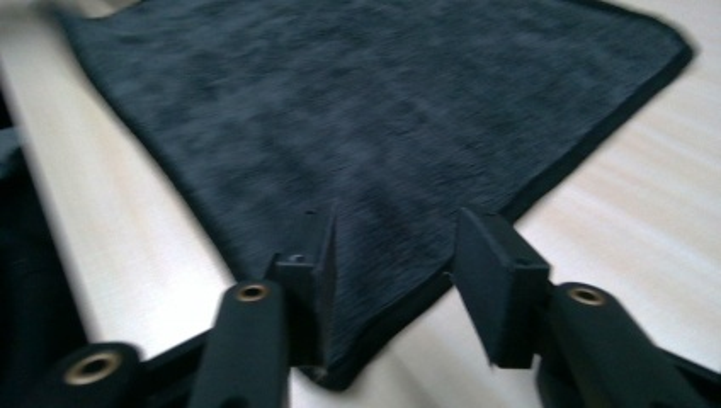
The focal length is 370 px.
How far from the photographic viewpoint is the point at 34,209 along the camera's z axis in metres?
0.21

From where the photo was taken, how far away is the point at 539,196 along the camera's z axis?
171 millimetres

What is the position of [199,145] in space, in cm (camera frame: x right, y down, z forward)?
(-9.2, -3.5, 21.4)

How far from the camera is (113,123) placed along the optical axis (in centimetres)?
23.5

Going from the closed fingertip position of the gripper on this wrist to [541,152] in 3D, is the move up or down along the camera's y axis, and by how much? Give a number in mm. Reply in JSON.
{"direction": "up", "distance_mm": 35}

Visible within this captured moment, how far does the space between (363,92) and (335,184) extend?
7.3cm

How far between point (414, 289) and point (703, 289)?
11.1cm

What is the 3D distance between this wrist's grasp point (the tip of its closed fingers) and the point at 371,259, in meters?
0.05

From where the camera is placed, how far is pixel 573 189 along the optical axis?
6.86 inches

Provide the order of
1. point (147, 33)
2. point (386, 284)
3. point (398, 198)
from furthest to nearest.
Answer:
1. point (147, 33)
2. point (398, 198)
3. point (386, 284)

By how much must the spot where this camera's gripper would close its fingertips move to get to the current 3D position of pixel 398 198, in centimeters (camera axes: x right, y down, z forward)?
(1.0, -1.2, 6.4)

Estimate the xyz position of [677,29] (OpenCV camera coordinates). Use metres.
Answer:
(0.204, -0.112, 0.235)

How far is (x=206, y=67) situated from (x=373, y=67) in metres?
0.12

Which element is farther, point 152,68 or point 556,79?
point 152,68

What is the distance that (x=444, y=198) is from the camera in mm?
174

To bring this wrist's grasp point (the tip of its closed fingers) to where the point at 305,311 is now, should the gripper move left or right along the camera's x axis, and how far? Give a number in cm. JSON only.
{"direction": "left", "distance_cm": 2.0}

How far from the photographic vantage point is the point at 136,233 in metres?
0.18

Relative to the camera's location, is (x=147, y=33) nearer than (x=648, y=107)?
No

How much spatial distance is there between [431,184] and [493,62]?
0.11 meters

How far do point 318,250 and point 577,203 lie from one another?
0.469 feet

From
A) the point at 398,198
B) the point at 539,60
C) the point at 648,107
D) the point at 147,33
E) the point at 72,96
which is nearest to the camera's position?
the point at 398,198

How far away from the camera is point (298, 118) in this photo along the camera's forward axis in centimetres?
21.9

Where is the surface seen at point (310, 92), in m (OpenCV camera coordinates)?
(-0.030, -0.071, 0.231)

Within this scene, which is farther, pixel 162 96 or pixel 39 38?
pixel 39 38

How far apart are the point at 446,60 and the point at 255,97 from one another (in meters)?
0.12

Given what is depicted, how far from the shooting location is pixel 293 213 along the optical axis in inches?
6.99

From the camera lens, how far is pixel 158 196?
194mm
